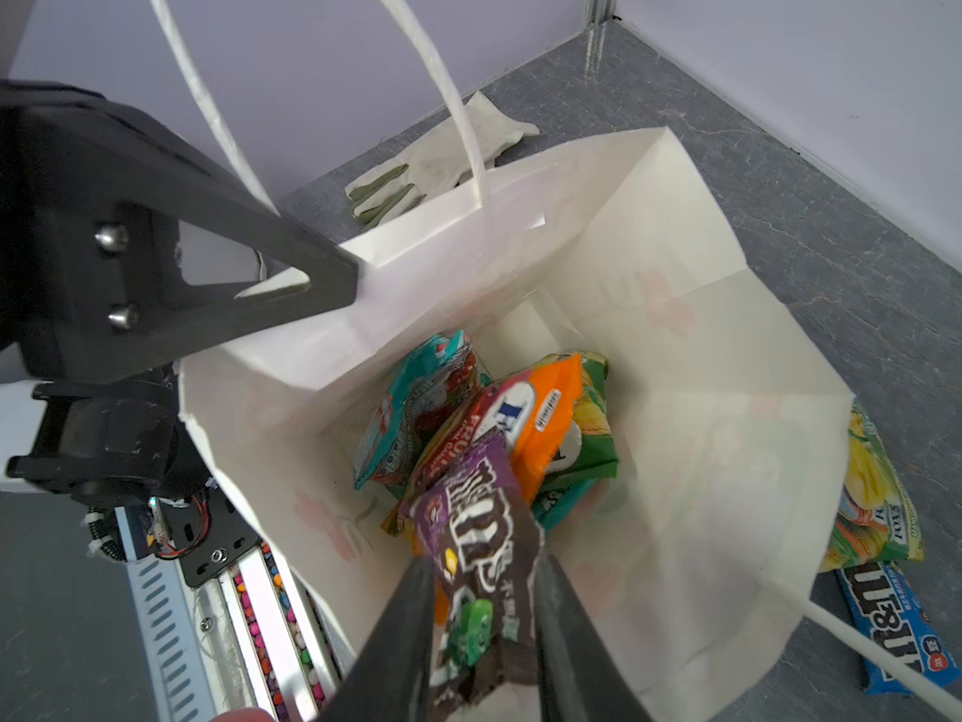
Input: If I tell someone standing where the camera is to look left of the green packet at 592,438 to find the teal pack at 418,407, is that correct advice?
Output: yes
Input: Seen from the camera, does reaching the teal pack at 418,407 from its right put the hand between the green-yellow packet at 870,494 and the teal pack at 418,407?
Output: yes
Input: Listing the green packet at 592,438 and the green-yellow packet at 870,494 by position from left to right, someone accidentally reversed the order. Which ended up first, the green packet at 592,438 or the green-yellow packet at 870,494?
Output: the green-yellow packet
